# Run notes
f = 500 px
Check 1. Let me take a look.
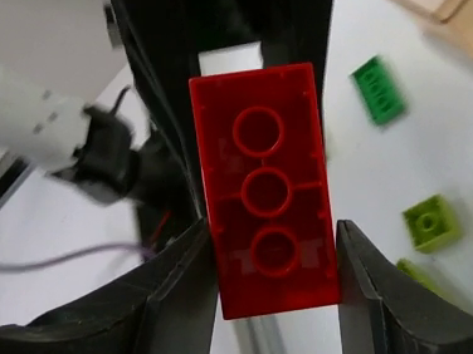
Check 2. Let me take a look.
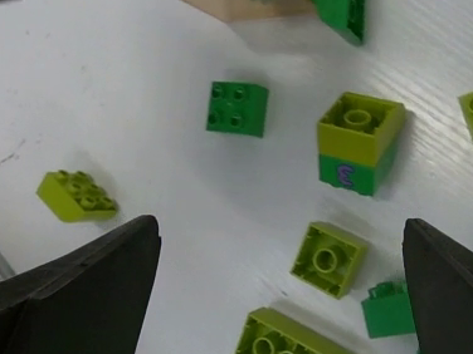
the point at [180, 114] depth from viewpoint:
35 centimetres.
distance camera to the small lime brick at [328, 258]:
27 centimetres.
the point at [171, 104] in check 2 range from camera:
35 centimetres.
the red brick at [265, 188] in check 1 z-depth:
13 centimetres.
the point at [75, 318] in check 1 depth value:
8 centimetres.
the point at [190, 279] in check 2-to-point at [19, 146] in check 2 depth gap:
9 centimetres.
